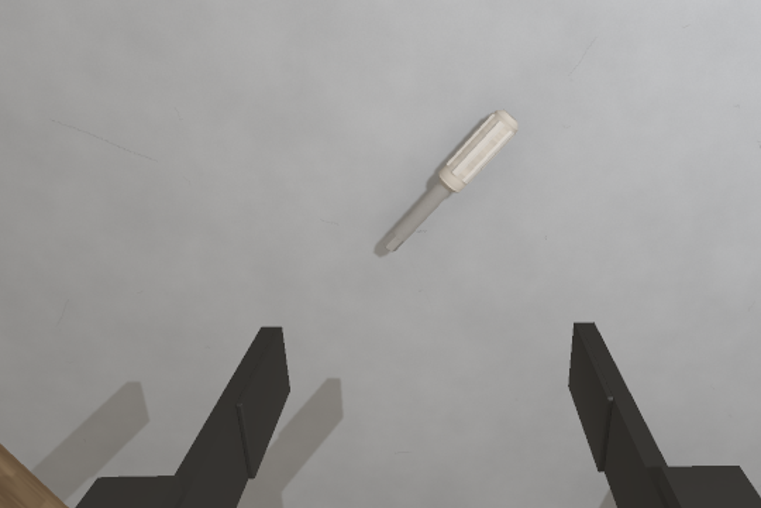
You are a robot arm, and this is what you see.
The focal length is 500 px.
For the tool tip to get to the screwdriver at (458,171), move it 1 centimetre right, 2 centimetres up and 13 centimetres forward.
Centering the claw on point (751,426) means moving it 22 centimetres right and 17 centimetres down.
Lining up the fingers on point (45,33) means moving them 20 centimetres left and 9 centimetres up.
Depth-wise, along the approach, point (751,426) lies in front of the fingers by 15 centimetres.
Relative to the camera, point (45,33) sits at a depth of 25 centimetres.
